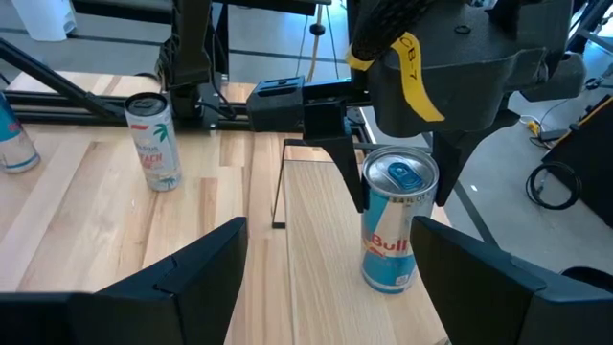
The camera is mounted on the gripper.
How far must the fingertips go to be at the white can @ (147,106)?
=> roughly 39.5 centimeters
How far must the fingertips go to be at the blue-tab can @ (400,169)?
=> roughly 12.7 centimeters
